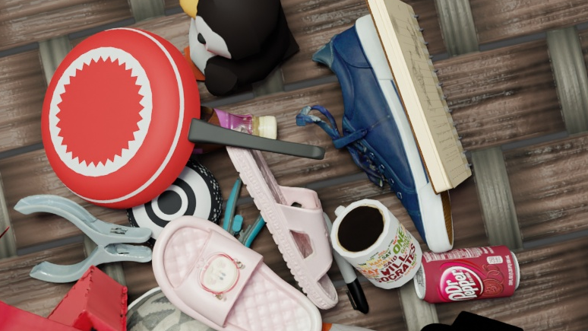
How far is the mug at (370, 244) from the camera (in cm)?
83.2
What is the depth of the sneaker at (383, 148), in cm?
83.9
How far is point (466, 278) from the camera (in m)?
0.818
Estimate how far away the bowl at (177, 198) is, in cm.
84.6
